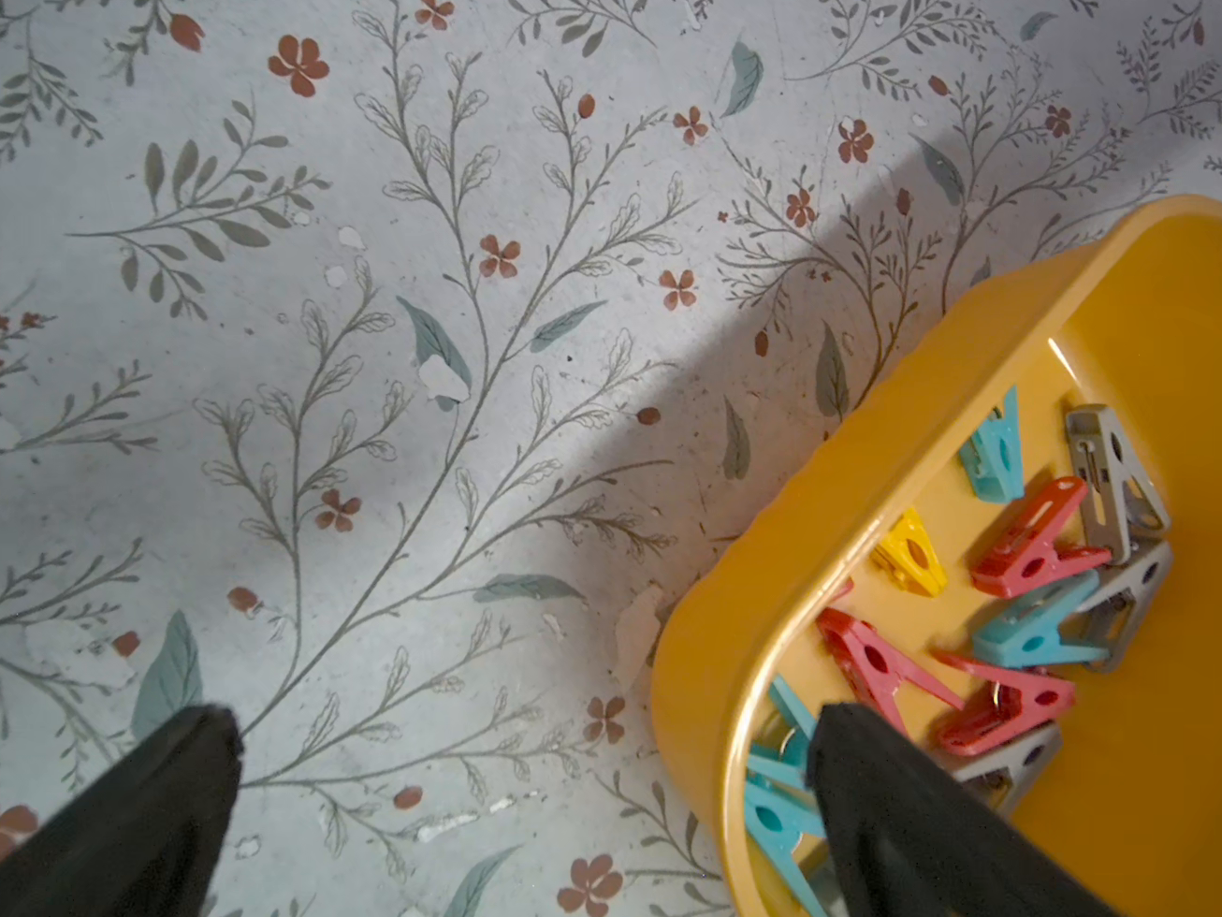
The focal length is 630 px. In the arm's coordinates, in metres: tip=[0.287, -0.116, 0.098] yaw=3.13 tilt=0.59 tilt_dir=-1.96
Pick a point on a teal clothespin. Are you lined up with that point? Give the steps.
Teal clothespin: at (1018, 639)
Spot straight below the gripper: (478, 585)
Error right in the image ≈ 0.190 m
Error up in the image ≈ -0.026 m
Image right, in the arm's axes = (cos(yaw), sin(yaw)) = (cos(3.13), sin(3.13)) = (-1.000, 0.012)
Image up, in the arm's axes = (-sin(yaw), cos(yaw)) = (-0.012, -1.000)
Move = error right × image right + error up × image up = 0.190 × (-1.000, 0.012) + (-0.026) × (-0.012, -1.000) = (-0.190, 0.028) m
New position = tip + move = (0.287, -0.116) + (-0.190, 0.028) = (0.097, -0.088) m
Distance to move = √((-0.190)² + 0.028²) = 0.192 m
Lined up (within 0.02 m)? 0.192 ≥ 0.02, so no
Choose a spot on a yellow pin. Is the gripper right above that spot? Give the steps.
Yellow pin: at (906, 558)
Spot straight below the gripper: (478, 585)
Error right in the image ≈ 0.144 m
Error up in the image ≈ 0.003 m
Image right, in the arm's axes = (cos(yaw), sin(yaw)) = (cos(3.13), sin(3.13)) = (-1.000, 0.012)
Image up, in the arm's axes = (-sin(yaw), cos(yaw)) = (-0.012, -1.000)
Move = error right × image right + error up × image up = 0.144 × (-1.000, 0.012) + 0.003 × (-0.012, -1.000) = (-0.144, -0.001) m
New position = tip + move = (0.287, -0.116) + (-0.144, -0.001) = (0.143, -0.117) m
Distance to move = √((-0.144)² + (-0.001)²) = 0.144 m
Lined up (within 0.02 m)? 0.144 ≥ 0.02, so no
